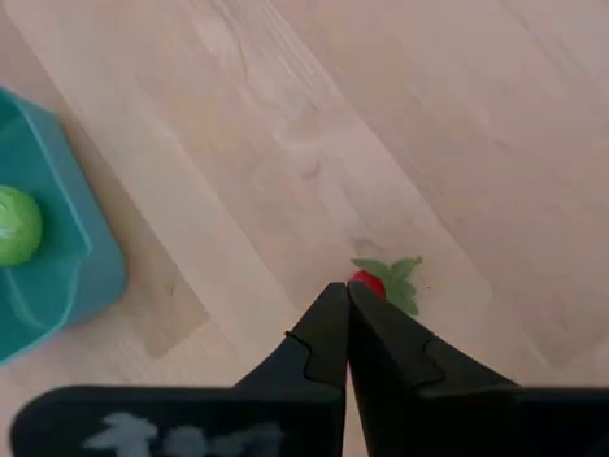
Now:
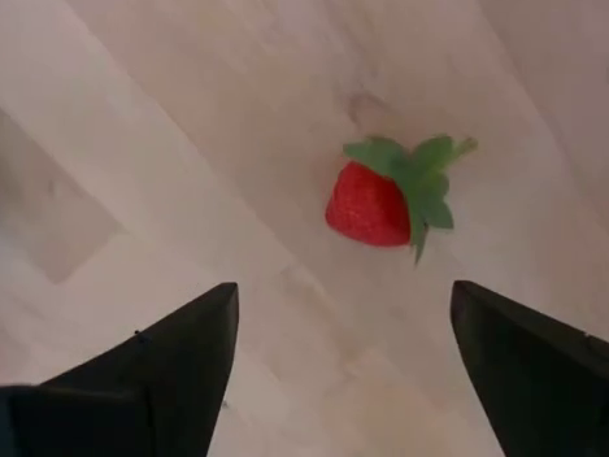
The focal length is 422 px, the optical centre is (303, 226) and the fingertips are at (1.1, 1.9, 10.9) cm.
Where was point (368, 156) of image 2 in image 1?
[366, 267]
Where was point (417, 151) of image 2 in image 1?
[393, 266]
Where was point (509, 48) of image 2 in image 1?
[440, 215]
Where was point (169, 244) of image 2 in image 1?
[239, 331]
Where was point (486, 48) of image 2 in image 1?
[428, 214]
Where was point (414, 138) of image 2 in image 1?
[393, 262]
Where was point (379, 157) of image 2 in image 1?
[373, 268]
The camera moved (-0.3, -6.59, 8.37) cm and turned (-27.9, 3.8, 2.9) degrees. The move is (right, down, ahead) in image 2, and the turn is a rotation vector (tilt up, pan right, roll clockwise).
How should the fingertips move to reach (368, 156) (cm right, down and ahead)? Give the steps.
Same point in image 1: (366, 267)
Lens distortion: small
With the camera's turn undone = (366, 267) rotated by (27.9, -3.8, -2.9) degrees = (337, 50)
Shift in y = 50 - 156 = -106 px
Pixels from centre = 50 - 226 = -176 px
Depth = (focal length * move down - pixels from centre * move ahead) / shift = (422 * (-6.59) - (-176) * 8.37) / (-106) = (-2780.98 - (-1473.12)) / (-106) = -1307.86 / (-106) = 12.3 cm
Right of the camera = (x - centre x) * depth / focal length = (368 - 303) * 12.3 / 422 = 1.9 cm
Down from the camera = (y - centre y) * depth / focal length = (156 - 226) * 12.3 / 422 = -2.0 cm
From the fingertips = (right, down, depth) - fingertips = (1.9, -2.0, 12.3) - (1.1, 1.9, 10.9) = (0.8, -3.9, 1.4) cm
Between the fingers? no
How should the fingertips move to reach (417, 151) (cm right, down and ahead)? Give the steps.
Same point in image 1: (393, 266)
Lens distortion: small
With the camera's turn undone = (393, 266) rotated by (27.9, -3.8, -2.9) degrees = (366, 48)
Shift in y = 48 - 151 = -103 px
Pixels from centre = 48 - 226 = -178 px
Depth = (focal length * move down - pixels from centre * move ahead) / shift = (422 * (-6.59) - (-178) * 8.37) / (-103) = (-2780.98 - (-1489.86)) / (-103) = -1291.12 / (-103) = 12.5 cm
Right of the camera = (x - centre x) * depth / focal length = (417 - 303) * 12.5 / 422 = 3.4 cm
Down from the camera = (y - centre y) * depth / focal length = (151 - 226) * 12.5 / 422 = -2.2 cm
From the fingertips = (right, down, depth) - fingertips = (3.4, -2.2, 12.5) - (1.1, 1.9, 10.9) = (2.3, -4.1, 1.6) cm
Between the fingers? no
